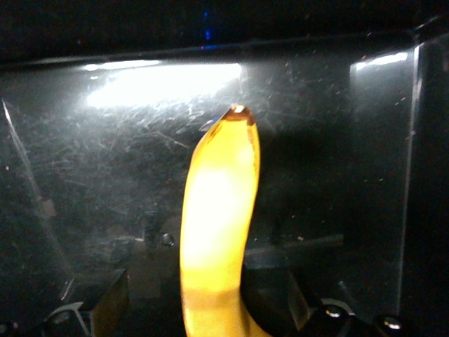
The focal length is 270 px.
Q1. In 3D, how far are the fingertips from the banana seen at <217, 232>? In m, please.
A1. 0.046 meters

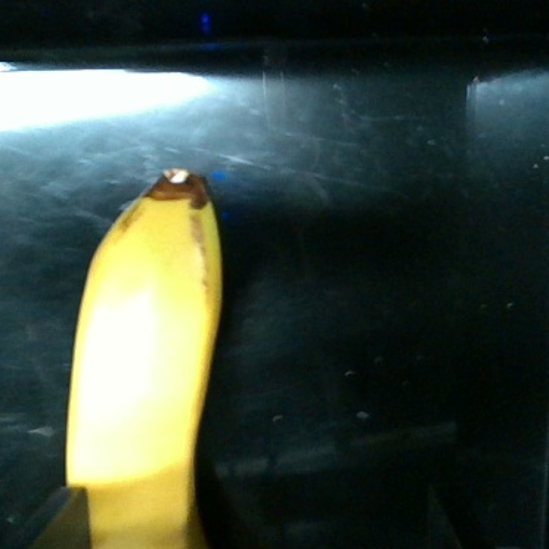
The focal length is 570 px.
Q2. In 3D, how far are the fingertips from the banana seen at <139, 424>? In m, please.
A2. 0.044 meters

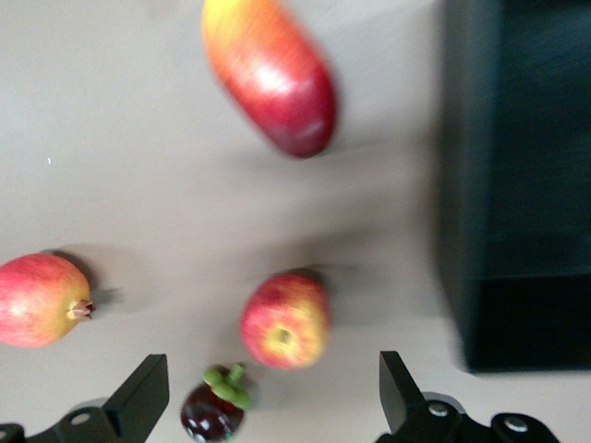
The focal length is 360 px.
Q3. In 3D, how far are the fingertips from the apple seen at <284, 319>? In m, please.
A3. 0.103 meters

